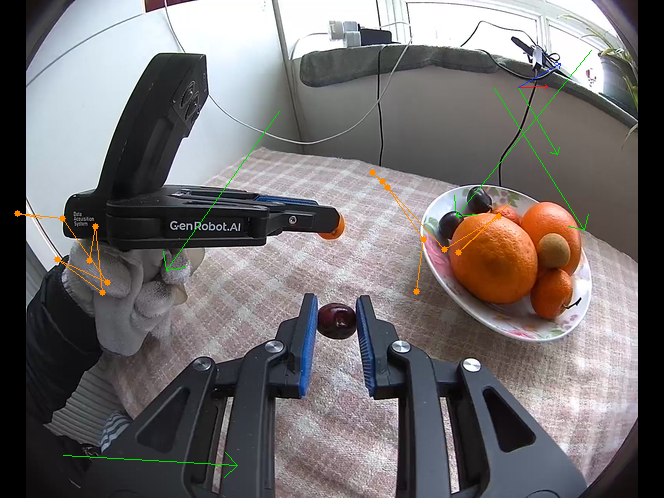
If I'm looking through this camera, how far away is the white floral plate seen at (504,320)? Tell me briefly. The camera is 12.1 cm from the white floral plate seen at (504,320).
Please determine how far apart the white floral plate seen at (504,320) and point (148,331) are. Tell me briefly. The distance is about 24.6 cm.
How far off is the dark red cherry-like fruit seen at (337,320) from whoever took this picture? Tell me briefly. 11.4 cm or so.
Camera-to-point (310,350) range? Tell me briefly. Depth: 8.4 cm.
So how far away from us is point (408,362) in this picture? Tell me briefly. Roughly 6.9 cm.
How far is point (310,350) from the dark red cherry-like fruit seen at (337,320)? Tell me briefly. The distance is about 3.3 cm.
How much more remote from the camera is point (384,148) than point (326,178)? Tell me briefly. Approximately 11.4 cm.
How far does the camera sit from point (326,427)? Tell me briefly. 11.2 cm from the camera.
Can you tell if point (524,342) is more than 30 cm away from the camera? No.
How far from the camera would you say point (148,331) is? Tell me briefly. It's roughly 11.9 cm from the lens.
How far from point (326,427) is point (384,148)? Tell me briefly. Straight line: 46.1 cm.
